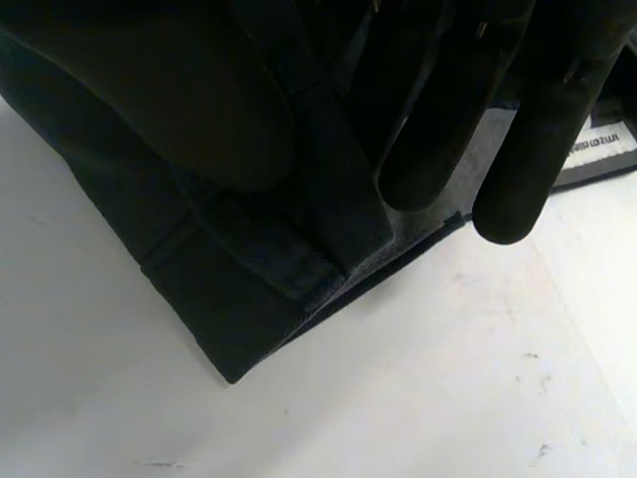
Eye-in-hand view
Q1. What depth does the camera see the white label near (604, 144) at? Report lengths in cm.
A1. 26.7

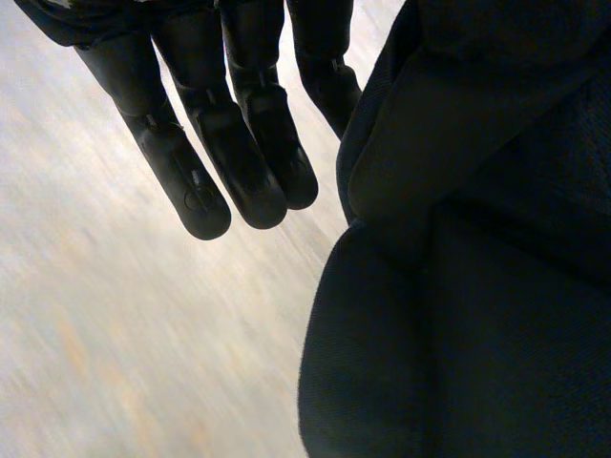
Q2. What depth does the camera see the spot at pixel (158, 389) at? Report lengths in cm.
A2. 48.6

